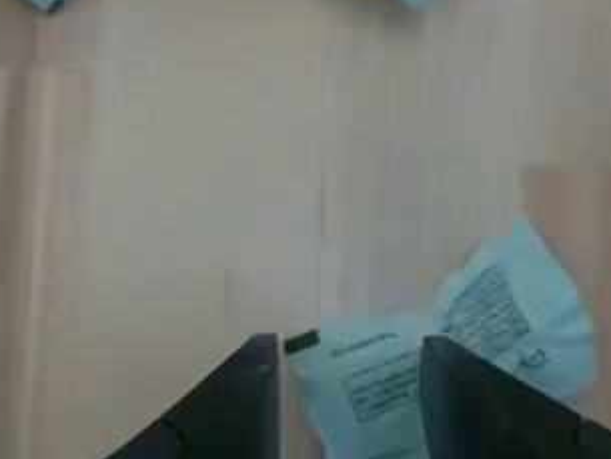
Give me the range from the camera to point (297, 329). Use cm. About 12.2 cm.
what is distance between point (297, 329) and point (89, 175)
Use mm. Around 50 mm.
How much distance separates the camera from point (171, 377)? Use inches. Roughly 4.6 in.
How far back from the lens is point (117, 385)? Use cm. Somewhere near 11.6 cm.
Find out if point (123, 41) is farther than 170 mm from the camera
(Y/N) N.
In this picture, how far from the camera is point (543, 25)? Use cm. 14.4 cm from the camera.
